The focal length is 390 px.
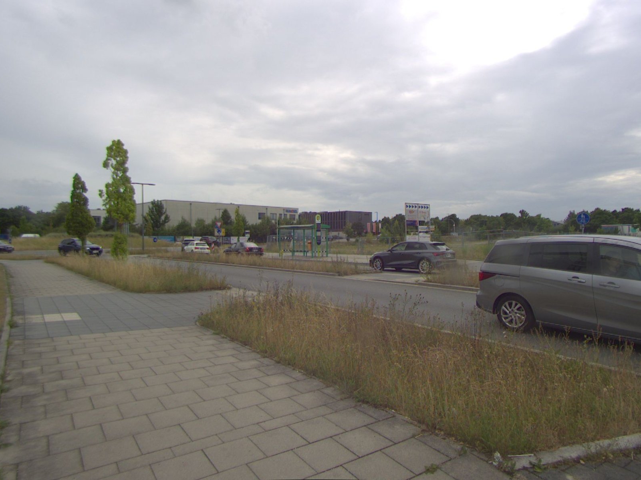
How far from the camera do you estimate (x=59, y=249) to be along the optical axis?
31.0m

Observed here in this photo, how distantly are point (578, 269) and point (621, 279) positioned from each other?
0.71 m

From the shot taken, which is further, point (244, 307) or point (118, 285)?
point (118, 285)

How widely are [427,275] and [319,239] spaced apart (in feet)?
57.3

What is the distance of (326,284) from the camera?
12966 millimetres

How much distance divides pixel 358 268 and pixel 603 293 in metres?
11.5

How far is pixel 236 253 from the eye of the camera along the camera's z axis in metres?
24.0

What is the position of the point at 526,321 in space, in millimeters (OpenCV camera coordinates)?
(3744, 1429, 7168)

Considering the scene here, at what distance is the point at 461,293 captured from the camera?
7584 millimetres

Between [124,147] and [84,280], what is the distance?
7.22m

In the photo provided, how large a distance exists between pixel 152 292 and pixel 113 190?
9.15m

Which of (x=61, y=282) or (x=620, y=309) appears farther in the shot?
(x=61, y=282)

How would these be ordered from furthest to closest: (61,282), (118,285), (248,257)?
(248,257)
(61,282)
(118,285)

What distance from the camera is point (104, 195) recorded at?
18.0 metres

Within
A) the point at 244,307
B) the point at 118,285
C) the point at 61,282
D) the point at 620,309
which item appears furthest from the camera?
the point at 61,282

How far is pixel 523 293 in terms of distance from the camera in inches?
259

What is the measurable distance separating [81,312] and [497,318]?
26.6ft

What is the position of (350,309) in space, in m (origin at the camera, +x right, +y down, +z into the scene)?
(0.60, 1.34, 7.89)

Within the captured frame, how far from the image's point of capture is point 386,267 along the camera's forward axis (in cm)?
1959

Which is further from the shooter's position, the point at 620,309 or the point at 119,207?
the point at 119,207

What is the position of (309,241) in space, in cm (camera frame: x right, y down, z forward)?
(-85, 15, 3056)

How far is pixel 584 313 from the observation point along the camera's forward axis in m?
5.87

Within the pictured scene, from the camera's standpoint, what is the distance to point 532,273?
21.2ft
